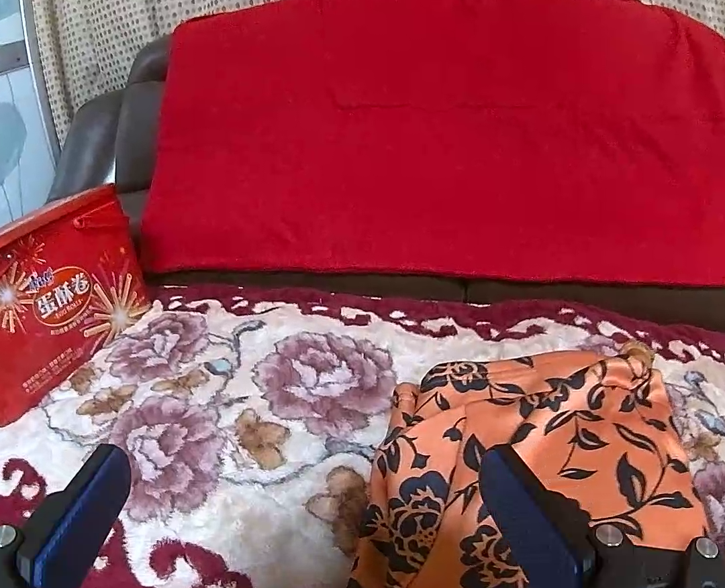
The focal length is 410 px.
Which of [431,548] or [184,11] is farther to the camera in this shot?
[184,11]

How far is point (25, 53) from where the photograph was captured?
0.74 metres

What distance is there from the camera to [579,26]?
51.7 cm

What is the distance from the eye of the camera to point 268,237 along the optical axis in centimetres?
60.2

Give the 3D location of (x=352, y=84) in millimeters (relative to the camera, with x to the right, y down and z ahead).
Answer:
(-7, -333, 597)

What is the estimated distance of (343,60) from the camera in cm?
60.2

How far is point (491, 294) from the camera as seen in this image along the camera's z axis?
1.787 feet

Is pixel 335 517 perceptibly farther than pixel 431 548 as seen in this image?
Yes

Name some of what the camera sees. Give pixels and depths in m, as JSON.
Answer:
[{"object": "red cloth", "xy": [472, 137], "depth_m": 0.558}, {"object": "red snack box", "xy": [29, 304], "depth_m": 0.362}, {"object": "flowered sofa blanket", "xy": [237, 405], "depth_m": 0.358}]

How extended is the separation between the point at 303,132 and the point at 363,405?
43.5 centimetres

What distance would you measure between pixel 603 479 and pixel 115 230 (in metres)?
0.60

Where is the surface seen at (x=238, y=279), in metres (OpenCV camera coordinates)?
(-0.189, -0.024, 0.617)

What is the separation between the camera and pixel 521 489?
87 millimetres

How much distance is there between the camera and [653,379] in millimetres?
283

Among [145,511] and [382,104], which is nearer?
[145,511]

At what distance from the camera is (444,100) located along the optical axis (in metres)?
0.57

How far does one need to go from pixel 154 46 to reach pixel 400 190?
658mm

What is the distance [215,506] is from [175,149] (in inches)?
24.27
